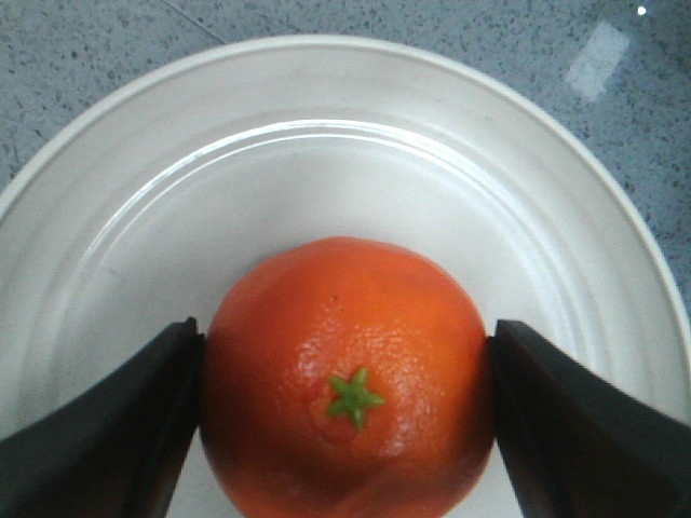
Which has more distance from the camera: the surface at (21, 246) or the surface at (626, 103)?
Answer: The surface at (626, 103), I'd say.
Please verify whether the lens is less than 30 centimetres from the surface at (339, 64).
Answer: Yes.
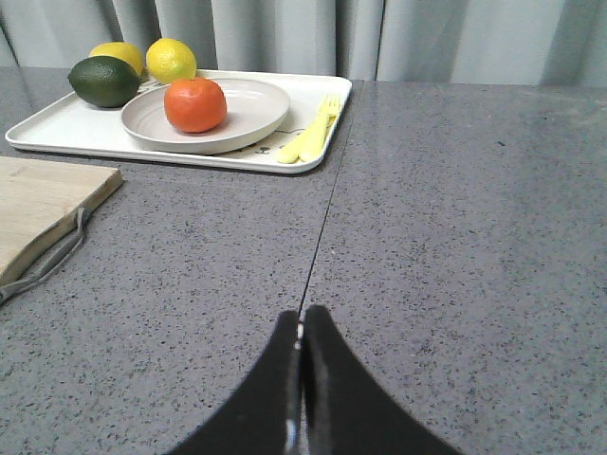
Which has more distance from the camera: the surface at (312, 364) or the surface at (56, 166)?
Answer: The surface at (56, 166), I'd say.
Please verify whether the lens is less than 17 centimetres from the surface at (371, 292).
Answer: No.
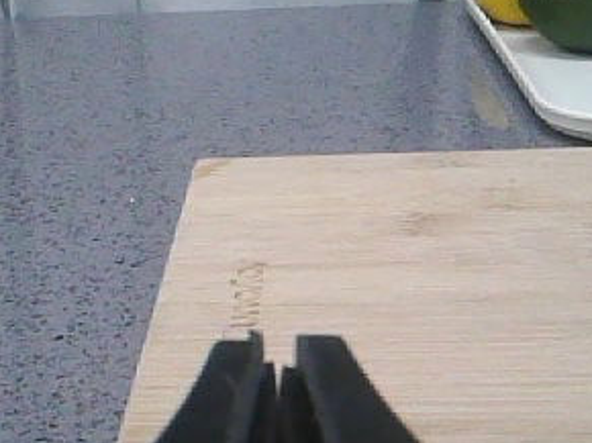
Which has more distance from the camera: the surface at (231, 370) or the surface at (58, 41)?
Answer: The surface at (58, 41), I'd say.
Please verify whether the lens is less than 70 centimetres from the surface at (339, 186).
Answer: Yes.
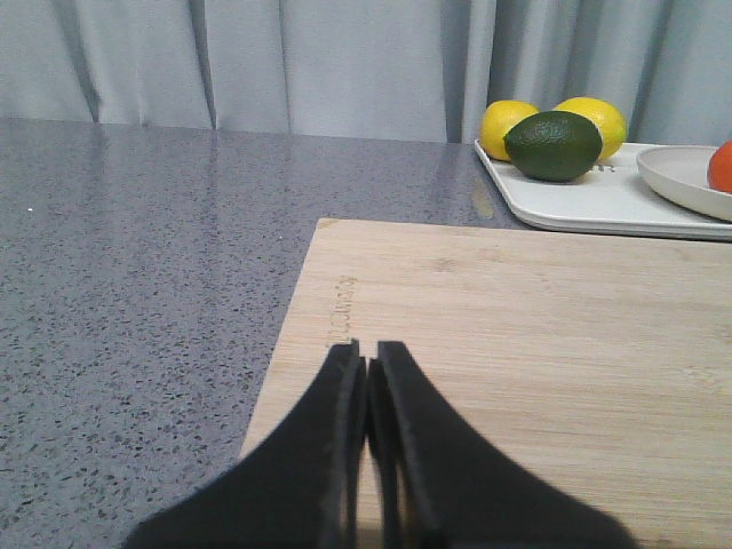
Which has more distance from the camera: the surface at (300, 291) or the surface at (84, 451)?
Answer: The surface at (300, 291), I'd say.
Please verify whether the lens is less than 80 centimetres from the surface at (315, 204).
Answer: Yes.
